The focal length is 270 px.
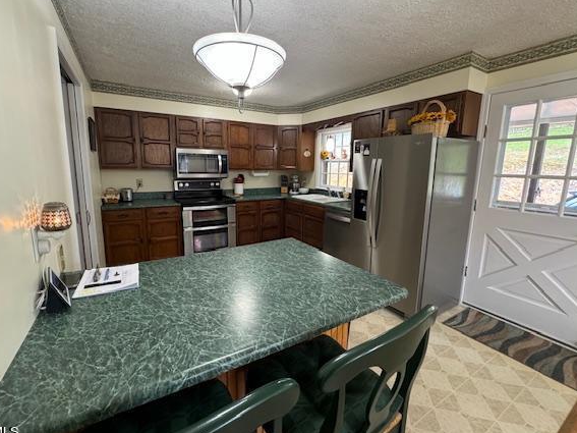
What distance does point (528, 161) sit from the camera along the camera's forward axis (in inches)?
92.1

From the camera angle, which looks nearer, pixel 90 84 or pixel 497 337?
pixel 497 337

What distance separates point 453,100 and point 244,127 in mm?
2768

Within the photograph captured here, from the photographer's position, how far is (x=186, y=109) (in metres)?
3.69

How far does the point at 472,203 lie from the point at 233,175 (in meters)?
3.28

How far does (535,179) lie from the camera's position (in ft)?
7.60

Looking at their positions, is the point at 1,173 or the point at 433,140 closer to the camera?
the point at 1,173

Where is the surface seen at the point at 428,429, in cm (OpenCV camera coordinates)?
(77, 117, 154)

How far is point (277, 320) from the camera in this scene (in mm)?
962

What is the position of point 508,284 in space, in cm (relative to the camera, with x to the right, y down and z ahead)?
(201, 62, 255)

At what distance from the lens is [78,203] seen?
2302mm

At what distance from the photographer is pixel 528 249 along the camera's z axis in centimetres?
239

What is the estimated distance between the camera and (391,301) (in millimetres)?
1162

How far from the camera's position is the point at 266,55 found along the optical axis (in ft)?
3.49

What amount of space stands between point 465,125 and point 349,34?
135cm

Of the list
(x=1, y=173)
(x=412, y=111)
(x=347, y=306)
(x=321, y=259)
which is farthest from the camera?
(x=412, y=111)

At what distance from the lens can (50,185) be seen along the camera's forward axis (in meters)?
1.24

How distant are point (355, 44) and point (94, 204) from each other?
111 inches

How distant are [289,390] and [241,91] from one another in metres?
1.18

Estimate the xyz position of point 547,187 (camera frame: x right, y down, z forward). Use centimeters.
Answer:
(212, -24, 226)

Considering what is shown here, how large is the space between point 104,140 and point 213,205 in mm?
1536

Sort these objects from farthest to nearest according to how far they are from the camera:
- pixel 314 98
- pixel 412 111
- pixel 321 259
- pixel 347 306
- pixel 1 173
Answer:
pixel 314 98 > pixel 412 111 > pixel 321 259 > pixel 347 306 > pixel 1 173

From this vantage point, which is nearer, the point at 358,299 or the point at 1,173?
the point at 1,173
